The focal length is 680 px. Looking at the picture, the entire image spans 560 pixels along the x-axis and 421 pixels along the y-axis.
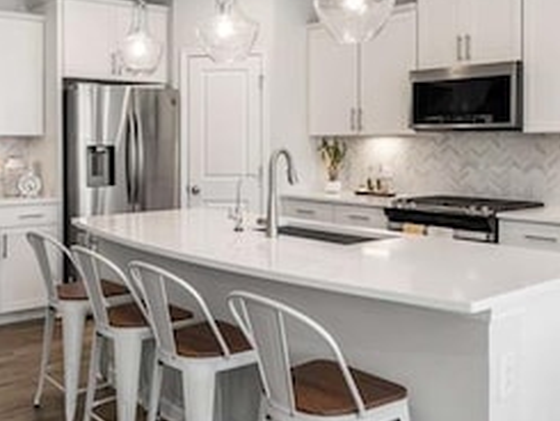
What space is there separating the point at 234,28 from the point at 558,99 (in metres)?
2.30

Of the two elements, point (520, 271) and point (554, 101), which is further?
point (554, 101)

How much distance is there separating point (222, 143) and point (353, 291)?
12.1ft

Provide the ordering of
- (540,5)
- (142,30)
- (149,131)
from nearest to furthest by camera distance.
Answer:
(142,30) → (540,5) → (149,131)

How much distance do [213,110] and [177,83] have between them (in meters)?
0.39

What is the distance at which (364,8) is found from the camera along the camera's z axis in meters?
2.51

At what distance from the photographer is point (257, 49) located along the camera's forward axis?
5.59 m

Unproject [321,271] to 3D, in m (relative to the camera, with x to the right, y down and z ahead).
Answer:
(0.12, 0.19, 2.26)

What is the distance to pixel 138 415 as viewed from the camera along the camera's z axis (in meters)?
3.51

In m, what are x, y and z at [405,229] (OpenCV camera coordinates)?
(0.74, 0.10, 4.26)

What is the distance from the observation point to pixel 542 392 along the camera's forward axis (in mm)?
2331

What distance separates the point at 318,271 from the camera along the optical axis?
226 cm

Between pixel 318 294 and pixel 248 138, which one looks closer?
pixel 318 294

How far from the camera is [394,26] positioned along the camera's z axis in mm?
5132

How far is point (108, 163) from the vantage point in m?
5.18

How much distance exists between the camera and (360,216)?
508 cm

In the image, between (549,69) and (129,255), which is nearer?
(129,255)

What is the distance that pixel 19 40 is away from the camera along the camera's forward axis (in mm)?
5066

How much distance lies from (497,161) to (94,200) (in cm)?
297

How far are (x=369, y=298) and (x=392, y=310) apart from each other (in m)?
0.12

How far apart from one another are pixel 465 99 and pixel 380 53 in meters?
0.86

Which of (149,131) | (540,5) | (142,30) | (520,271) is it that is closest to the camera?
(520,271)

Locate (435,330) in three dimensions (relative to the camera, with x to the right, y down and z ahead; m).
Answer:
(0.46, 0.36, 2.21)
